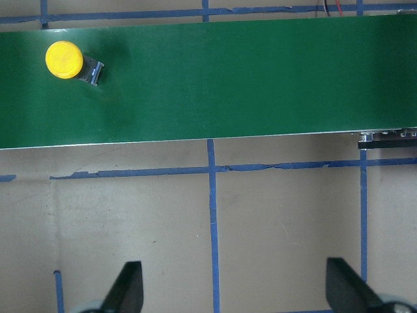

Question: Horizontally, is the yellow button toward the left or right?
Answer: Left.

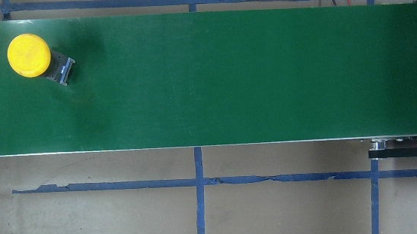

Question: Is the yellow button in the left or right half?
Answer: Left.

